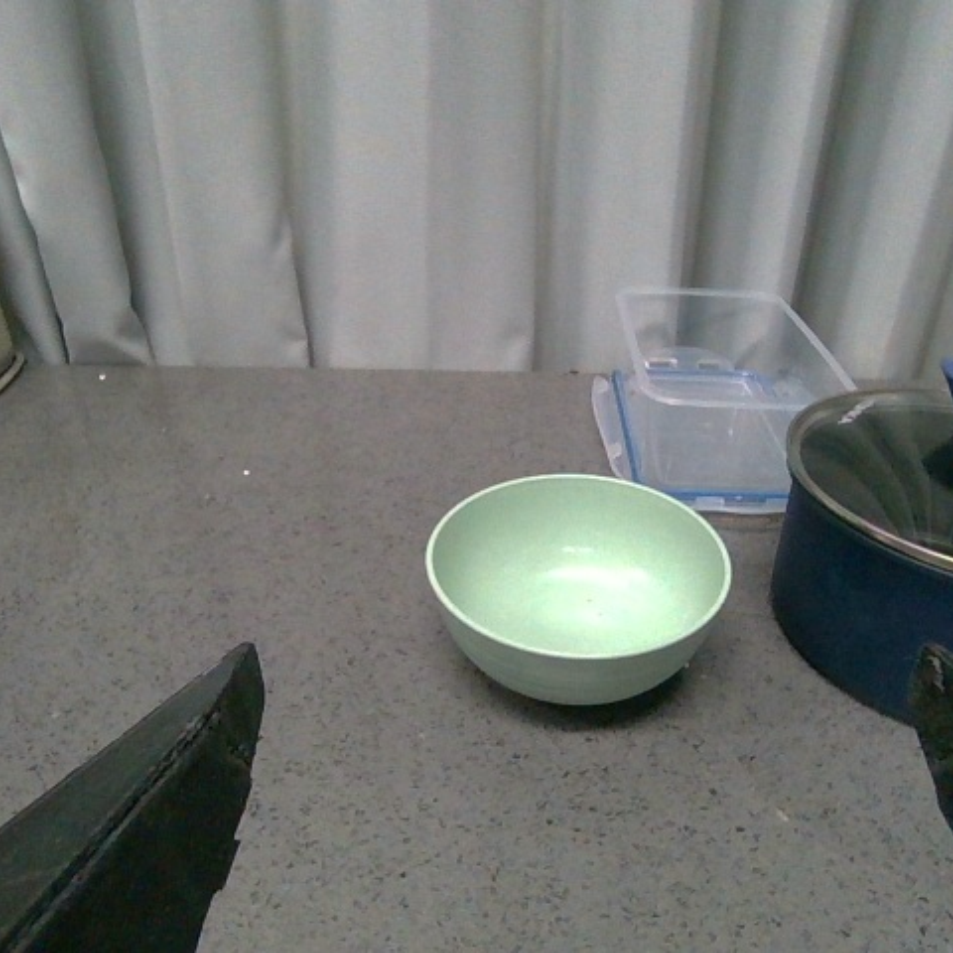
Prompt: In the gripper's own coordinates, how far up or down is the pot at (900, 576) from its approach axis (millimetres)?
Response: 122mm down.

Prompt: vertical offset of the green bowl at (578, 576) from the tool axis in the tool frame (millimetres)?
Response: 183mm down.

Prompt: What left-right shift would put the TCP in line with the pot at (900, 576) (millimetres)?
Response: 152mm right.

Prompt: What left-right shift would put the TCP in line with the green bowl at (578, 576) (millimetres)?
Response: 30mm right.

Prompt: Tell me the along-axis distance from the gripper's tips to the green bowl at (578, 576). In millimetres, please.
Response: About 265mm.

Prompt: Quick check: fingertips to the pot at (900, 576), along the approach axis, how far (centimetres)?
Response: About 18.3cm.

